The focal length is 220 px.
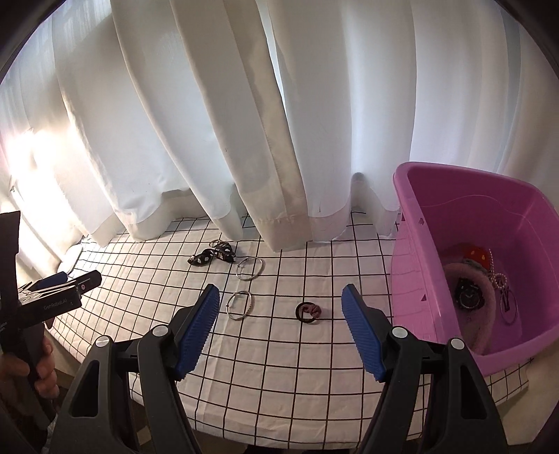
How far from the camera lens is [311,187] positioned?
0.303m

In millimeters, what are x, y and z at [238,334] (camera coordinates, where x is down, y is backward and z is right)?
(151, -306, -64)

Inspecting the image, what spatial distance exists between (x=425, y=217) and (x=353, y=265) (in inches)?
5.86

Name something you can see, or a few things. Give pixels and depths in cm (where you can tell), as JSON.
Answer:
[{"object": "small dark hair tie", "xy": [308, 310]}, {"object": "fuzzy pink headband", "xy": [488, 313]}, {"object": "checked white cloth", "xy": [297, 352], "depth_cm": 27.5}, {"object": "dark patterned bow", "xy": [211, 255], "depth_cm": 41.8}, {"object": "pink tub", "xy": [412, 244]}]

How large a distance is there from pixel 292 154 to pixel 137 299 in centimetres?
41.8

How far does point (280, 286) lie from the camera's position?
1.150 feet

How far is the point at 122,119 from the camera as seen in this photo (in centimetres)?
30.1

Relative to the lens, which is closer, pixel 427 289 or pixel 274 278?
pixel 427 289

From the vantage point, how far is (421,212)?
168mm

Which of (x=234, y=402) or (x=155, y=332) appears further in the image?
(x=234, y=402)

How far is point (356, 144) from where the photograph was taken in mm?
335

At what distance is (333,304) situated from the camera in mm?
314

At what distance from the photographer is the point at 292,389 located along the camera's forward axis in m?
0.238

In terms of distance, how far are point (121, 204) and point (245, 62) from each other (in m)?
0.419

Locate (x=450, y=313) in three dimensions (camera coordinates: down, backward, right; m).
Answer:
(0.052, -0.105, 0.116)

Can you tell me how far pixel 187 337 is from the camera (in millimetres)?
71

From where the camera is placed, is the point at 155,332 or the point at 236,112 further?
the point at 236,112

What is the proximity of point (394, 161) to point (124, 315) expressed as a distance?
57.9 centimetres
